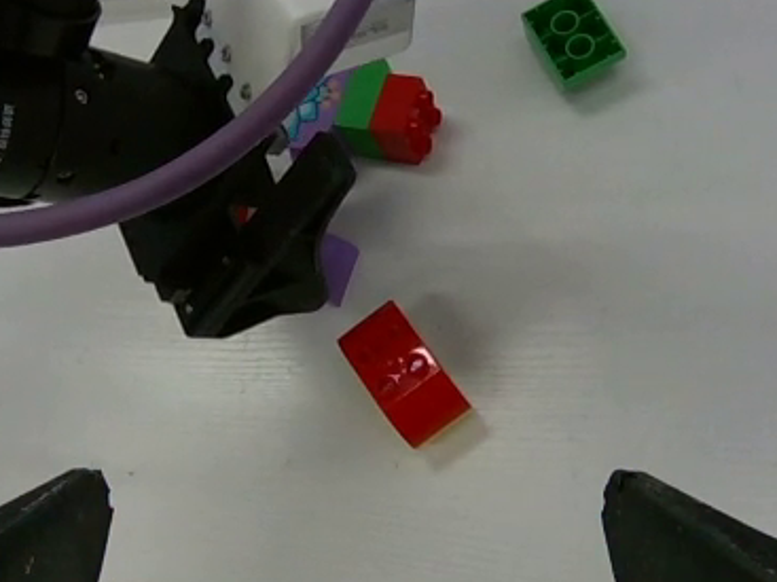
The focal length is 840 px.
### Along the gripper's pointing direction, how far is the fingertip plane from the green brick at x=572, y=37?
11.5 inches

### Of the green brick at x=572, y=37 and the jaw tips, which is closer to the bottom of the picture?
the jaw tips

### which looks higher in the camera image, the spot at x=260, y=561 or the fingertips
the fingertips

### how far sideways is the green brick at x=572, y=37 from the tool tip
4.0 inches to the right

